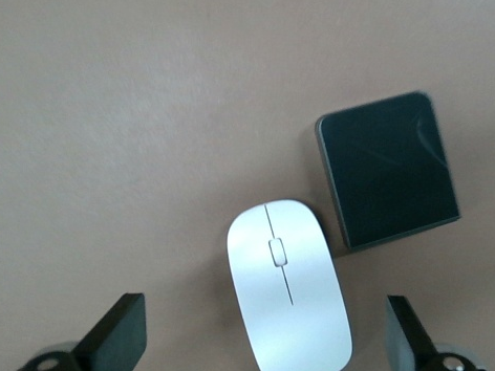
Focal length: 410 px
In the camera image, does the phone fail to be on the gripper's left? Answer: yes
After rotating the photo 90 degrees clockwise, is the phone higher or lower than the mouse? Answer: lower
